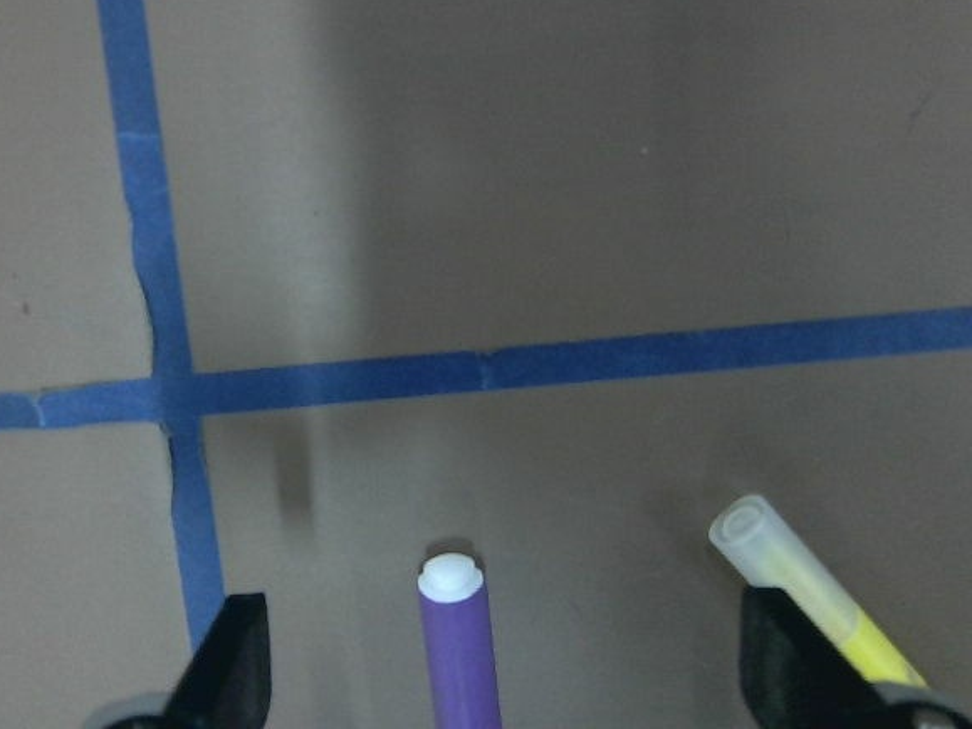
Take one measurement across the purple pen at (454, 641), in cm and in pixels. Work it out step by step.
Physical span ≈ 1.6 cm
Edge pixels: (425, 645), (492, 637)
Span in pixels = sqrt((492 - 425)^2 + (645 - 637)^2) = 67 px
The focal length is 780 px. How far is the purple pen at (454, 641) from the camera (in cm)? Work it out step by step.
Distance from the camera = focal length * physical span / span in pixels = 780 * 1.6 / 67 = 18.6 cm
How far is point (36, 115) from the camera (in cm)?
16.9
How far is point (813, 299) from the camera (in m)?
0.179
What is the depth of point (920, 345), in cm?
18.1
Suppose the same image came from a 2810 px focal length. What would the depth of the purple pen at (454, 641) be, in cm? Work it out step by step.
Distance from the camera = focal length * physical span / span in pixels = 2810 * 1.6 / 67 = 67.1 cm
